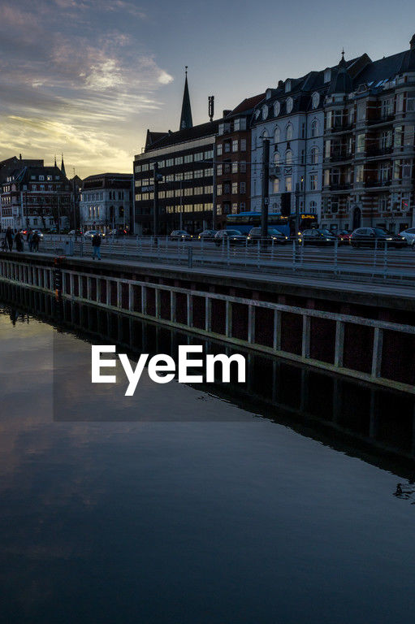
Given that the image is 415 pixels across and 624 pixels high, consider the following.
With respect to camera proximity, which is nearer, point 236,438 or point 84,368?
point 236,438

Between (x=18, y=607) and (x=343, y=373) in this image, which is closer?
(x=18, y=607)

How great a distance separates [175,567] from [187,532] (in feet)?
4.54

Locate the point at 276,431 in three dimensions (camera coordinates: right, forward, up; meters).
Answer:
(2.00, 19.83, -3.47)

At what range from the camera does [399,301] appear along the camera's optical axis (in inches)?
851

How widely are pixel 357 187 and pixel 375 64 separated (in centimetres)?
1605

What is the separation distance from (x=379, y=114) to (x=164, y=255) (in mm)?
40865

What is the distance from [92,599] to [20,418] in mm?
11487

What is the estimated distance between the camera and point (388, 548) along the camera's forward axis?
40.2 feet

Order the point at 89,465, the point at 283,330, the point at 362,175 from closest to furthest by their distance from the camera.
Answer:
1. the point at 89,465
2. the point at 283,330
3. the point at 362,175

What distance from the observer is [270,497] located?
1455cm

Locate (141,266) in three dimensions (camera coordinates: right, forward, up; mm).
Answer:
(-3928, 40741, 2704)

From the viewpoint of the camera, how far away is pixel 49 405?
2258cm

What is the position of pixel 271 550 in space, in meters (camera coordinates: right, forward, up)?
(1.14, 11.95, -4.23)

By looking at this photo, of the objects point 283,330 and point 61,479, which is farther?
point 283,330

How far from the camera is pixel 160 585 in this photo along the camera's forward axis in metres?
10.7

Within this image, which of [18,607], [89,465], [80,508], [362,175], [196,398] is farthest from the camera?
[362,175]

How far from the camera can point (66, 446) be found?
18.1 metres

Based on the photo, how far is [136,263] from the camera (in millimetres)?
44712

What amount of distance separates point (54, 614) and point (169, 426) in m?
10.5

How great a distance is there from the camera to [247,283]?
2963 centimetres

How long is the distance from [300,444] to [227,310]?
14014 mm

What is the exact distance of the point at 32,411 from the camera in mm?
21841
